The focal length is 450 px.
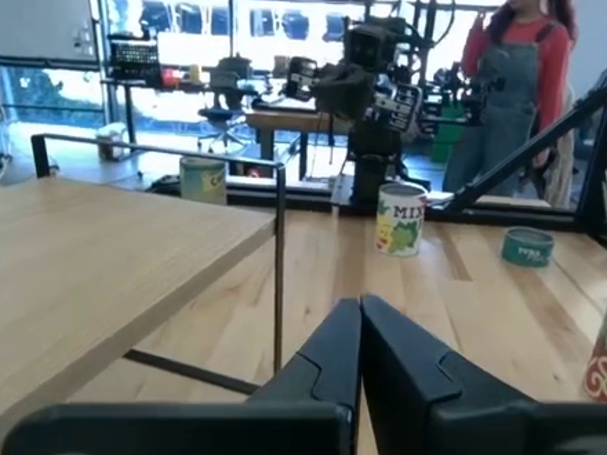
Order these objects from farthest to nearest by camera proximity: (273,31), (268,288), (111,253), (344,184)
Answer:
(273,31)
(344,184)
(268,288)
(111,253)

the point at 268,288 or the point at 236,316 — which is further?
the point at 268,288

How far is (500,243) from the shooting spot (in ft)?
2.153

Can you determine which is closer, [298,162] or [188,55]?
[298,162]

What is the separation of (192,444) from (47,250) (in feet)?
0.725

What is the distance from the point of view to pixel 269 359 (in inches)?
15.02

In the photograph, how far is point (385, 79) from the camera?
23.00 inches

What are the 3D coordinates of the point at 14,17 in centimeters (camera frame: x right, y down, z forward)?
(-247.4, -180.1, 390.8)

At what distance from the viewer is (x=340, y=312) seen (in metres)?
0.094

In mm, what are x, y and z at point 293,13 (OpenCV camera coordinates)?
(-79, -1696, 3569)

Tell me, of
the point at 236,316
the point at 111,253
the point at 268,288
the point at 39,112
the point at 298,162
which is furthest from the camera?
the point at 39,112

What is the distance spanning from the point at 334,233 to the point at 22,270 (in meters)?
0.493

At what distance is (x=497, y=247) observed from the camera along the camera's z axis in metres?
0.644

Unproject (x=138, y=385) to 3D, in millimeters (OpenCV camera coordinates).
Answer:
(-127, 122, 345)

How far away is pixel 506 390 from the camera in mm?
60

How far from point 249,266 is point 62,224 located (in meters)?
0.306

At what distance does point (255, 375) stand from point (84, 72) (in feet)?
14.233

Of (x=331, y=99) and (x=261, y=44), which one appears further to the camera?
(x=261, y=44)

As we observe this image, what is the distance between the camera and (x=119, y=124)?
158.60 inches

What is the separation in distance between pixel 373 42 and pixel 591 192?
0.423m

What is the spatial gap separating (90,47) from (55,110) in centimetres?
68.0

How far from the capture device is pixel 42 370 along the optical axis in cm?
13.9

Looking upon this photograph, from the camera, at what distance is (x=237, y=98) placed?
3.641 meters
